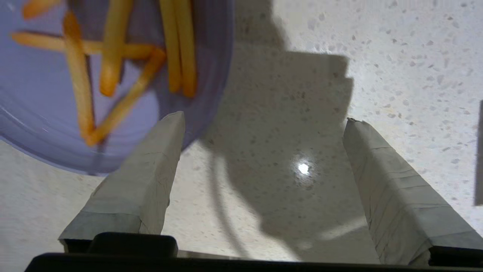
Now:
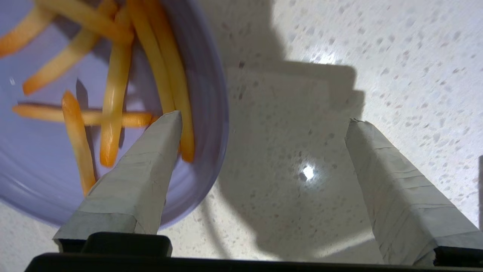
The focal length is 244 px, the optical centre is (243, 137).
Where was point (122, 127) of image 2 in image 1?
[123, 57]
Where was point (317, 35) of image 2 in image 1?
out of view
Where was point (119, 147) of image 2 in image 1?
[120, 83]
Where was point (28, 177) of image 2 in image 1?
[25, 114]
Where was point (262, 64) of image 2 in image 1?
out of view
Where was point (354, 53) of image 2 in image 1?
out of view
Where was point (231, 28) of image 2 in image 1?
out of view
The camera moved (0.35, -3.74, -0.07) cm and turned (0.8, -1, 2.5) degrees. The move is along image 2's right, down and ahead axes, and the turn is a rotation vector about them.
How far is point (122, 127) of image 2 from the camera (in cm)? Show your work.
In image 1: (123, 57)
Lens distortion: small
Without the rotation = (123, 57) rotated by (-0.8, 1, -2.5) degrees = (125, 67)
Shift in y = 67 − 127 = -60 px
Pixels from centre = 67 − 137 = -70 px
Depth = (focal length × move down − pixels from centre × move ahead) / shift = (244 × (-3.74) − (-70) × (-0.07)) / (-60) = (-912.56 − 4.9) / (-60) = -917.46 / (-60) = 15.3 cm
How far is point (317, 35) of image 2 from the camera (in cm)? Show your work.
In image 1: out of view, so can't triangulate
Estimated depth ≈ 12.4 cm
